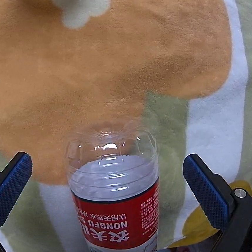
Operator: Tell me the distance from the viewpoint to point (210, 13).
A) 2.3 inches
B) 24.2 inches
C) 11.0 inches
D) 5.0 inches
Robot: D) 5.0 inches
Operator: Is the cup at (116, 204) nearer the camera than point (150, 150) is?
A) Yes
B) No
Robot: A) Yes
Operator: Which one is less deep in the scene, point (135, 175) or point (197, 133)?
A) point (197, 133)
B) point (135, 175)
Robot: B) point (135, 175)
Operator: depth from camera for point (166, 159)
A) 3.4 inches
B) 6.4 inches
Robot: B) 6.4 inches
